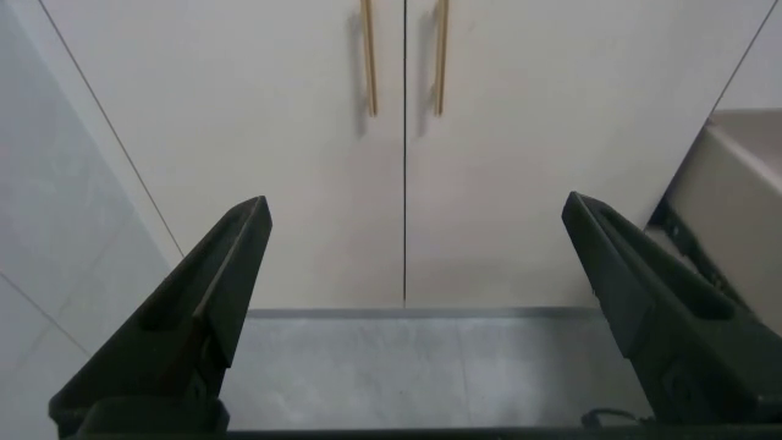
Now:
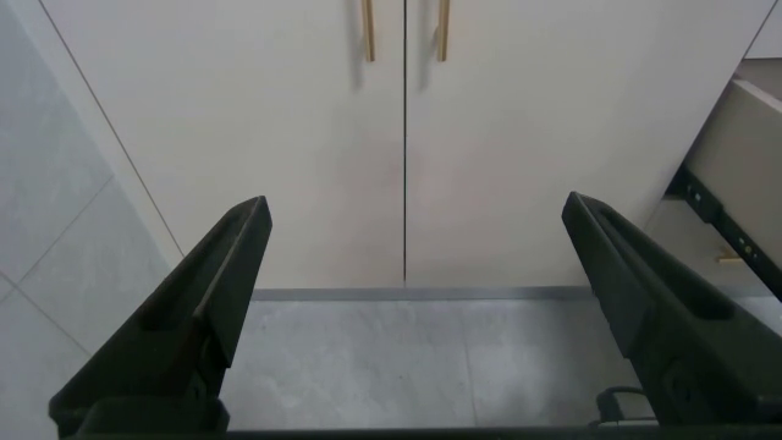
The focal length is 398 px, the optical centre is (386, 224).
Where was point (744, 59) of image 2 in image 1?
[714, 110]
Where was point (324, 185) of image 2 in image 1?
[330, 217]
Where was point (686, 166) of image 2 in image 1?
[666, 200]
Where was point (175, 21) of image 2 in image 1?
[196, 79]
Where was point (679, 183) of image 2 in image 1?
[660, 216]
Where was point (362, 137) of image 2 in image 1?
[365, 176]
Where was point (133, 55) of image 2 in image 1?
[157, 107]
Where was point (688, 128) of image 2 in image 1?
[666, 169]
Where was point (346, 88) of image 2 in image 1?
[351, 135]
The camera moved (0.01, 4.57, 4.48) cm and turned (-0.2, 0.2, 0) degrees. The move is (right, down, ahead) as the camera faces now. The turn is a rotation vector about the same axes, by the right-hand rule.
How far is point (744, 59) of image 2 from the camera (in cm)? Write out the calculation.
Same point in image 1: (714, 110)
Lens distortion: too large to triangulate
Depth by eye ≈ 46.1 cm
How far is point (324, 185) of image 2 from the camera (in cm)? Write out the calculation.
Same point in image 1: (330, 217)
Lens distortion: small
Without the rotation = (330, 217) rotated by (0.2, -0.2, 0) degrees = (329, 216)
Parallax in y = 216 - 185 = 31 px
Pixels from centre = 216 - 224 = -8 px
Depth = (focal length × move down - pixels from centre × move ahead) / parallax = (398 × 4.57 - (-8) × 4.48) / 31 = (1818.86 - (-35.84)) / 31 = 1854.7 / 31 = 59.8 cm
